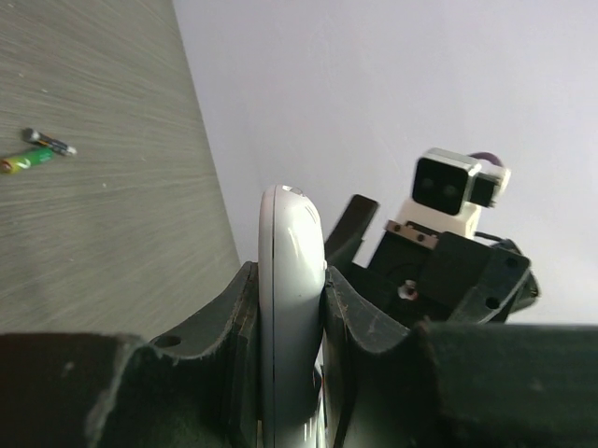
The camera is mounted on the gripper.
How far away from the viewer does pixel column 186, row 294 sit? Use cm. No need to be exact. around 47 cm
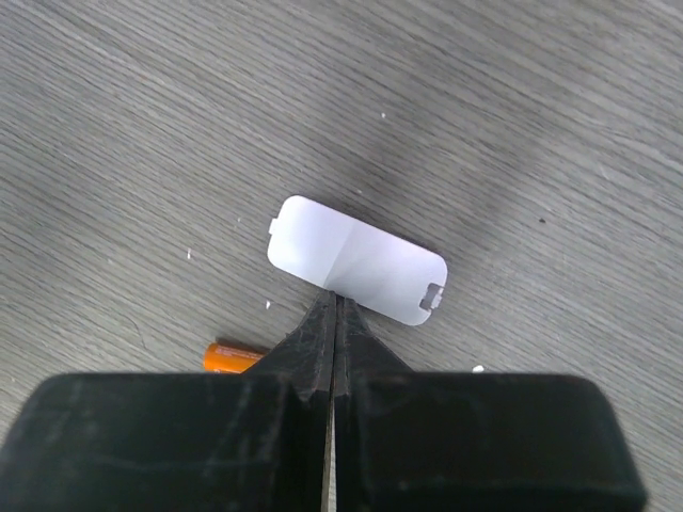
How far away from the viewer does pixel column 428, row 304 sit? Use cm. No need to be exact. around 15 cm
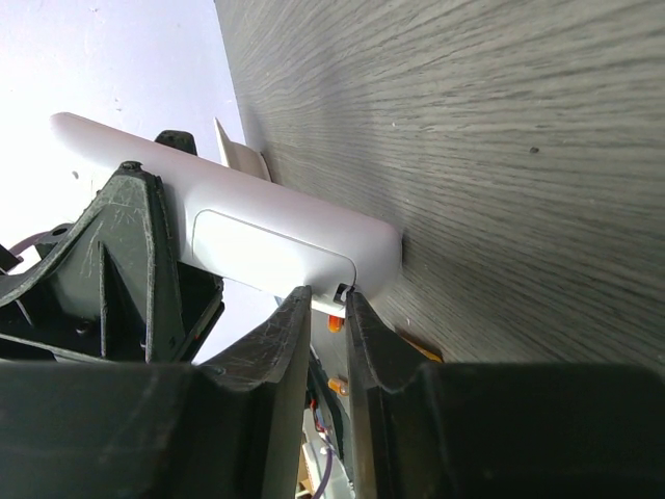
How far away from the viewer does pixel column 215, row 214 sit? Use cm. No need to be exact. around 14 cm
